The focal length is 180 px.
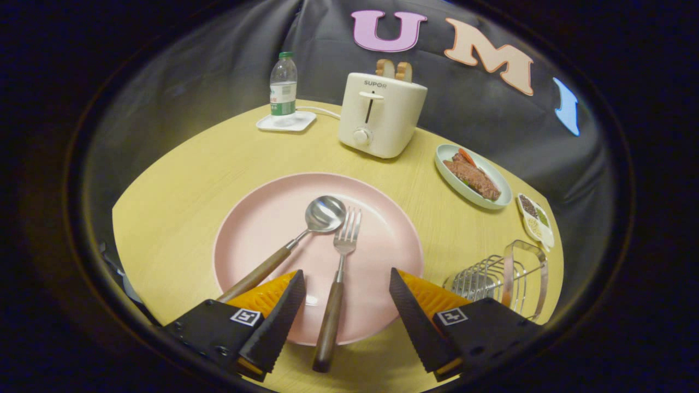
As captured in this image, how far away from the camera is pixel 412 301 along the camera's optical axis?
92mm

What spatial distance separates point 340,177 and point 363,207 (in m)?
0.052

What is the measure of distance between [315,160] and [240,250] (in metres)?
0.202

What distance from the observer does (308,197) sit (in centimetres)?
22.0

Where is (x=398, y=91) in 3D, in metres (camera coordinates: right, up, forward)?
(0.067, 0.188, 0.207)

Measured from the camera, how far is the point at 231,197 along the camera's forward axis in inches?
8.45

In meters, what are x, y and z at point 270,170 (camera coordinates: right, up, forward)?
(-0.133, 0.062, 0.262)

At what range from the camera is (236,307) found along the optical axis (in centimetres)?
6.5

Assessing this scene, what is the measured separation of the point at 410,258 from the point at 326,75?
765 mm

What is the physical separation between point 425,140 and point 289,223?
40.7 cm

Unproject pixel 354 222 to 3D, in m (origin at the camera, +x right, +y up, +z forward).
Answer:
(0.001, -0.025, 0.207)

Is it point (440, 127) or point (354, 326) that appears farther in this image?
point (440, 127)

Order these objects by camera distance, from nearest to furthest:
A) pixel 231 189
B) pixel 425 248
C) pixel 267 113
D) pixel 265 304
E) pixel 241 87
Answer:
1. pixel 265 304
2. pixel 425 248
3. pixel 231 189
4. pixel 267 113
5. pixel 241 87

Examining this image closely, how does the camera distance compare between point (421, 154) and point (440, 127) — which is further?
point (440, 127)

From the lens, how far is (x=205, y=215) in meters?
0.187

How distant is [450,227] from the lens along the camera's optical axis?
0.230 metres

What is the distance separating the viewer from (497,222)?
0.249 meters

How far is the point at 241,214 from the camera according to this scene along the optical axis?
169mm

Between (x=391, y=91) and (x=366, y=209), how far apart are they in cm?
20.2

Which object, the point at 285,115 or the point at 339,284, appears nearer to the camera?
the point at 339,284

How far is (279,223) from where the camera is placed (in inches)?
7.52

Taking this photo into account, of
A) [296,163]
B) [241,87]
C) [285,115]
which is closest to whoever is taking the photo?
[296,163]

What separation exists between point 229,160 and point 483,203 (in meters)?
0.466
